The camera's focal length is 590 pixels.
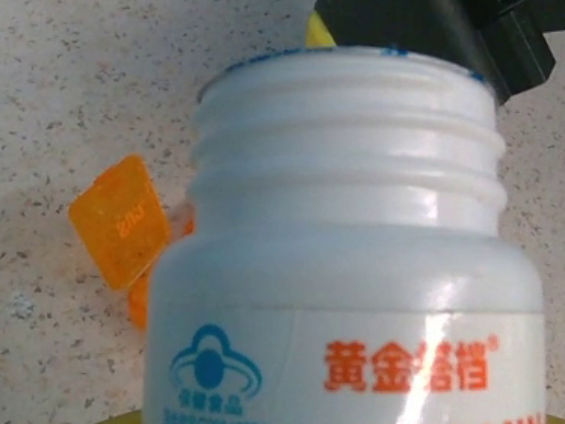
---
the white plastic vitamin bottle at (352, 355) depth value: 0.046 metres
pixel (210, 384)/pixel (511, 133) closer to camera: pixel (210, 384)
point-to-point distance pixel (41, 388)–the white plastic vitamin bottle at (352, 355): 0.176 metres
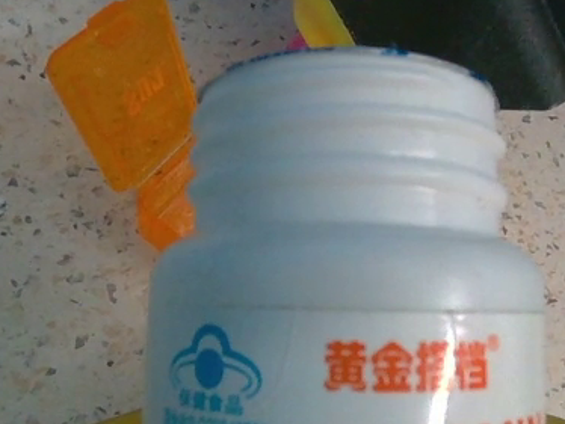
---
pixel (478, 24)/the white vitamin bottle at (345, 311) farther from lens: pixel (478, 24)
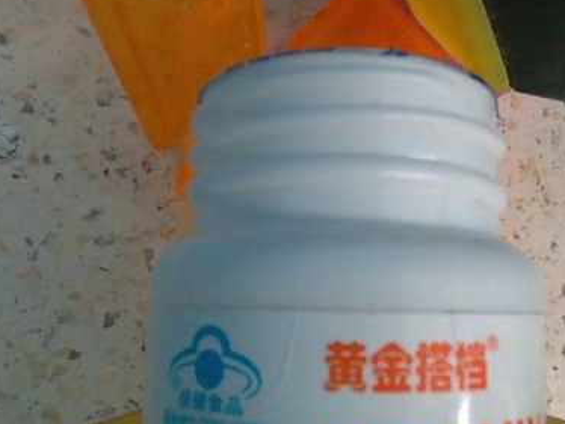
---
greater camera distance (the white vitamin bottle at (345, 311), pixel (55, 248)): pixel (55, 248)
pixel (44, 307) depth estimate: 0.113 metres
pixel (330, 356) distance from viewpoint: 0.048 metres
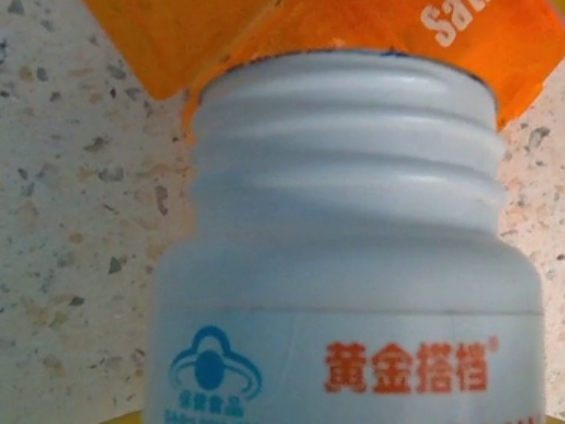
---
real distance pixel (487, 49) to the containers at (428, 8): 0.012 metres
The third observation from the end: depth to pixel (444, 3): 0.101 metres
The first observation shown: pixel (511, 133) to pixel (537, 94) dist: 0.042 metres
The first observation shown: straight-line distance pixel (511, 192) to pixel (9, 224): 0.222 metres
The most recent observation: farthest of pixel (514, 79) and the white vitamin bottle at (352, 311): pixel (514, 79)
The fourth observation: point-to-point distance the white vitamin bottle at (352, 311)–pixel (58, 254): 0.067 metres
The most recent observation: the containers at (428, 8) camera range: 0.088 metres
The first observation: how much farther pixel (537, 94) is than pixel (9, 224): 0.108 metres
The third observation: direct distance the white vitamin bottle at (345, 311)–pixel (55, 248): 0.083 metres
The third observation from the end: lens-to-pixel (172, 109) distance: 0.135 metres
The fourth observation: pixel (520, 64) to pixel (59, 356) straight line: 0.092 metres
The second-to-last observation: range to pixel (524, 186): 0.150 metres
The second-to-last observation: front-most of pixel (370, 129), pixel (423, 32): pixel (370, 129)
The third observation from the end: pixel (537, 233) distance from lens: 0.187 metres
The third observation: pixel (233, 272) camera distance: 0.052 metres
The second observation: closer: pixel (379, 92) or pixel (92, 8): pixel (379, 92)
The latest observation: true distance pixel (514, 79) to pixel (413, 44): 0.020 metres
